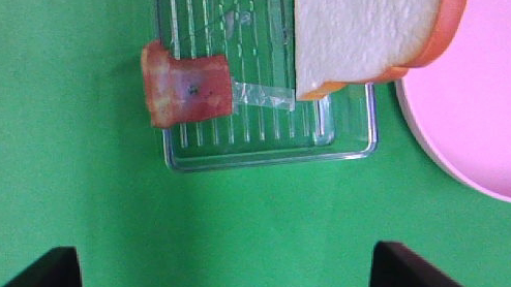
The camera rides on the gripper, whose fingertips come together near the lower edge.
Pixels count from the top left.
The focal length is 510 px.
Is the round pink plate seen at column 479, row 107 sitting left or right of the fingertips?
right
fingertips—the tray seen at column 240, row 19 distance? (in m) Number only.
0.263
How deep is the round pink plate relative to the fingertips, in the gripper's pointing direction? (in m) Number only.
0.269
